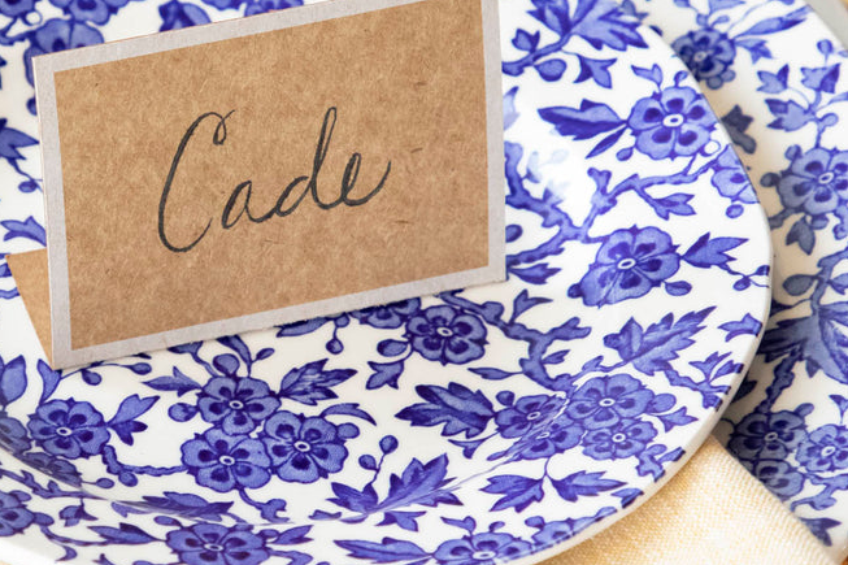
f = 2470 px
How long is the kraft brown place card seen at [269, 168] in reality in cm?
9.4
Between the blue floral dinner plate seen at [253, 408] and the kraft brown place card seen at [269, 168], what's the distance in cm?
4.4
